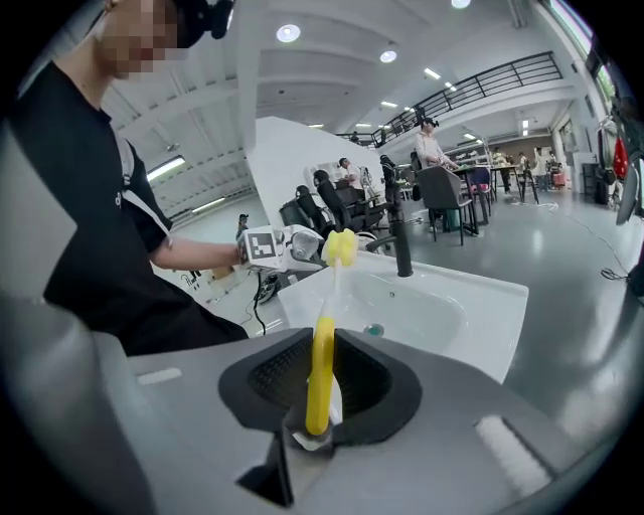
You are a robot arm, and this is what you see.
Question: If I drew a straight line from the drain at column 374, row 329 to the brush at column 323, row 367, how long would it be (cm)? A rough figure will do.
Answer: 36 centimetres

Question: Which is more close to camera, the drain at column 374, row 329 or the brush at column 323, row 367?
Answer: the brush

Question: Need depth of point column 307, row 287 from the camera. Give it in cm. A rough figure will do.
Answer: 54 centimetres

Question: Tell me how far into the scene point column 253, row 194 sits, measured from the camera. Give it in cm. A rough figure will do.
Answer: 444 centimetres

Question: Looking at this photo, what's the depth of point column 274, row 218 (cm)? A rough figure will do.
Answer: 288 centimetres

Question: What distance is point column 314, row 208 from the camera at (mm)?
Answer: 2086 millimetres

